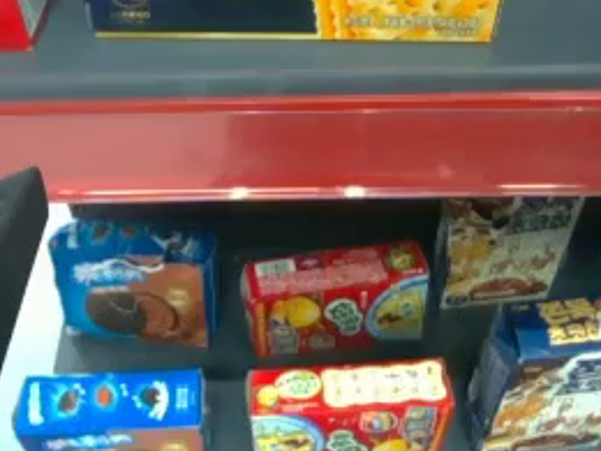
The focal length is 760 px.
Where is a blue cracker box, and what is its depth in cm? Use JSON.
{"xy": [107, 429], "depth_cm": 53.5}
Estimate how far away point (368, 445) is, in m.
0.589
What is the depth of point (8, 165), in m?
0.302
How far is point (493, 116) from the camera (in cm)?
28.9
